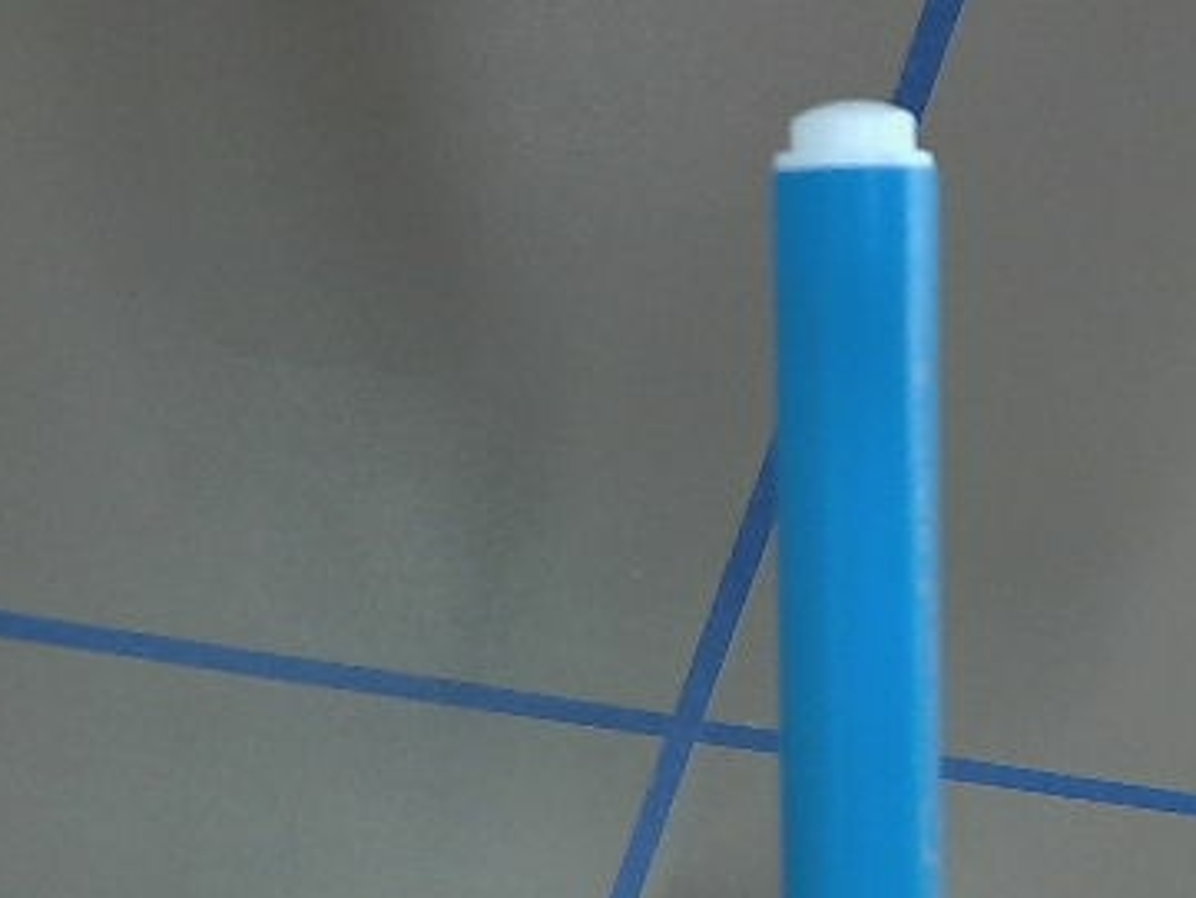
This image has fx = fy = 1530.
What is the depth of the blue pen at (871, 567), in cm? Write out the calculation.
Real size ≈ 1.4 cm
Edge pixels: (779, 569), (934, 567)
Size in pixels = √((934 − 779)² + (569 − 567)²) = 155 px
Distance from the camera = focal length × real size ÷ size in pixels = 1530 × 1.4 ÷ 155 = 13.8 cm
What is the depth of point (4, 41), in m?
0.386
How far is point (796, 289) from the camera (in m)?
0.142
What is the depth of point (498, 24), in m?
0.396
